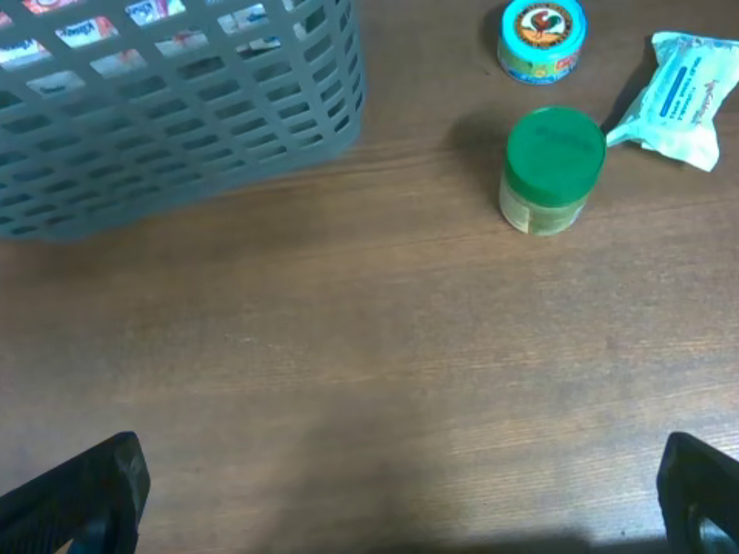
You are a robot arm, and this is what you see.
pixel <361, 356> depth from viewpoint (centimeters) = 39.9
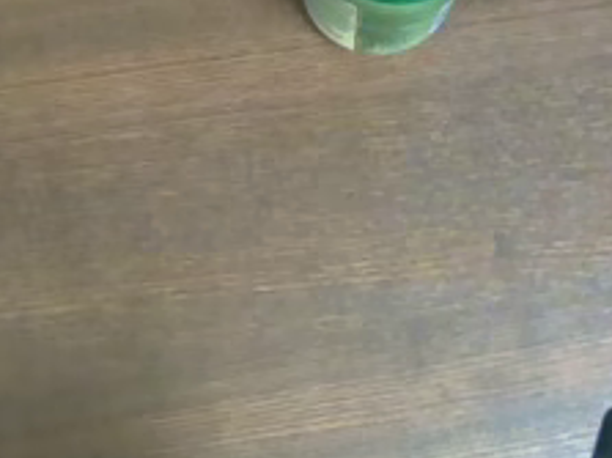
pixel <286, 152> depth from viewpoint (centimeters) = 40.3
